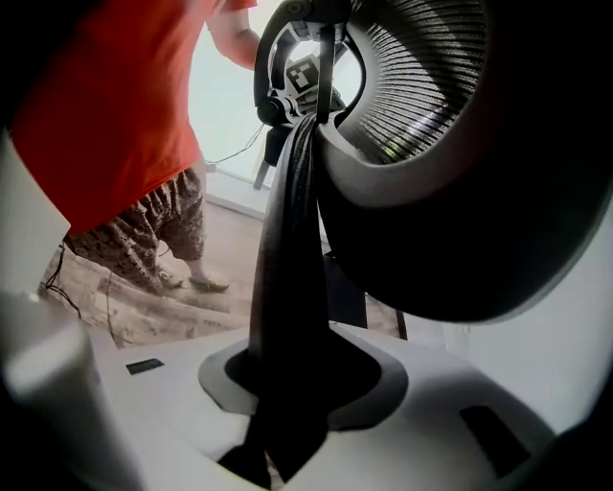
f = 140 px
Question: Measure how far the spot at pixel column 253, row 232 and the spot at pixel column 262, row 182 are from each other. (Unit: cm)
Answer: 50.3 centimeters

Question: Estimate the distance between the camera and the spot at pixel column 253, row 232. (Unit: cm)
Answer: 114.9 centimeters

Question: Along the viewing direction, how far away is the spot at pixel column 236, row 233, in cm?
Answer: 107.0 centimeters

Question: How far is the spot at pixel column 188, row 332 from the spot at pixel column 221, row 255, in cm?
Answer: 53.6 centimeters

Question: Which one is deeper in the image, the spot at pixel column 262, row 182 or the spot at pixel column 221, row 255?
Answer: The spot at pixel column 262, row 182

